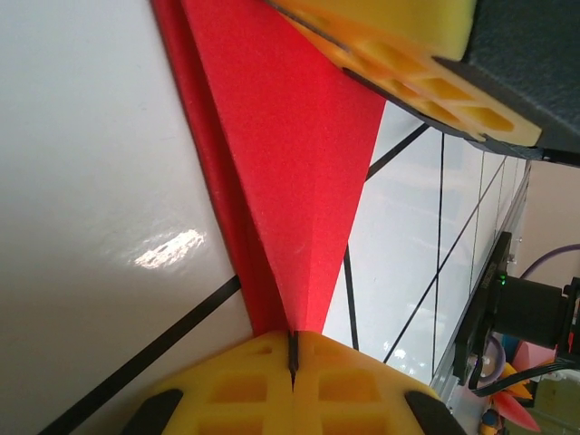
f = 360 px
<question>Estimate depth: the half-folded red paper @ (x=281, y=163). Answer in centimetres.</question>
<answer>8 centimetres</answer>
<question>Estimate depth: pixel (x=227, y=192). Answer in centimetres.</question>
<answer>7 centimetres</answer>
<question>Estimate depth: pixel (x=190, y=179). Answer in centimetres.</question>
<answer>7 centimetres</answer>
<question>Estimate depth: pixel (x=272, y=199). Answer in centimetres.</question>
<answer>8 centimetres</answer>
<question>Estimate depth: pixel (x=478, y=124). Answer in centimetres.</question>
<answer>7 centimetres</answer>
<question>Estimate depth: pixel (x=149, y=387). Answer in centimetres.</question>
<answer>7 centimetres</answer>
